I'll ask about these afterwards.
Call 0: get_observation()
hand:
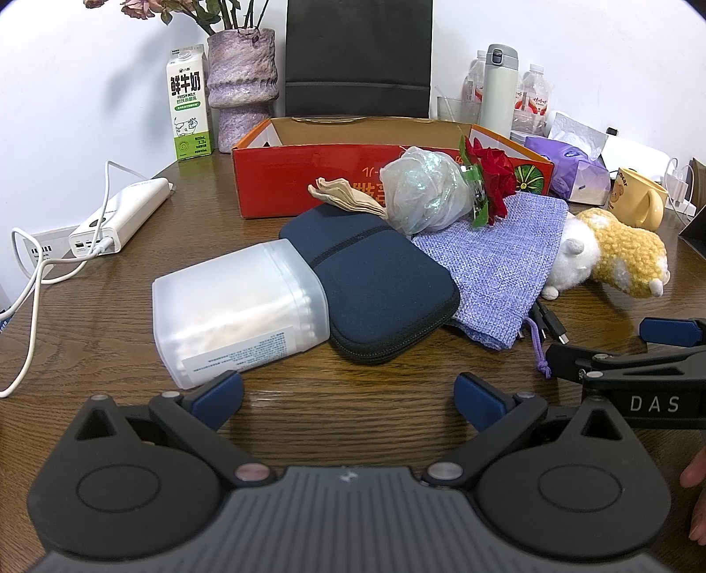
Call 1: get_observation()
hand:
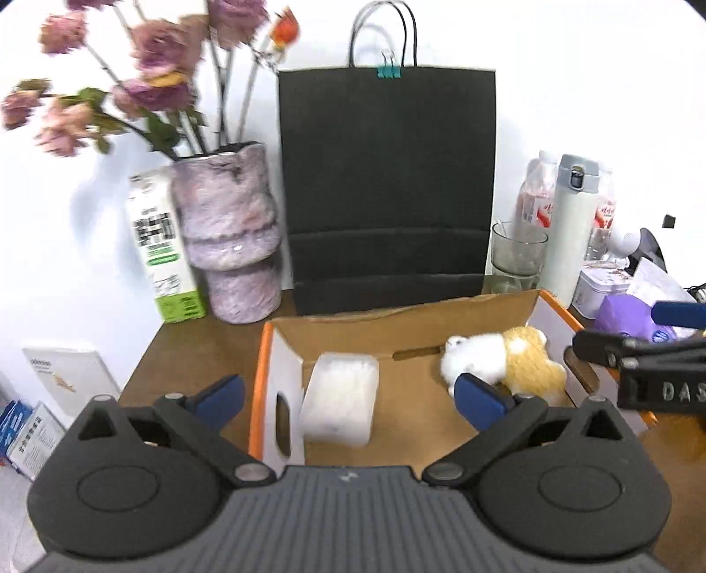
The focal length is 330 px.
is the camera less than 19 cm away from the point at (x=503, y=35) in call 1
no
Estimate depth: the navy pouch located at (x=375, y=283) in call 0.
about 17.8 cm
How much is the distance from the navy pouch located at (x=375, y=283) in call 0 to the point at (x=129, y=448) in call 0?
about 14.4 cm
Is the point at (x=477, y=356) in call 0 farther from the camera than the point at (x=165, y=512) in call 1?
yes
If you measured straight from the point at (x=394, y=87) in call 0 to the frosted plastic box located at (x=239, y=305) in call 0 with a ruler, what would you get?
about 51.2 cm
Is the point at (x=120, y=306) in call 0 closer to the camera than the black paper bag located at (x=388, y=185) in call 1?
yes
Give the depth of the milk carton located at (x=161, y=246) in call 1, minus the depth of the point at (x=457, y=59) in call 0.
-11.3 cm
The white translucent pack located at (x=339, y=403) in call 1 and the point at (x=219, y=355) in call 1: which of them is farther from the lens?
the point at (x=219, y=355) in call 1
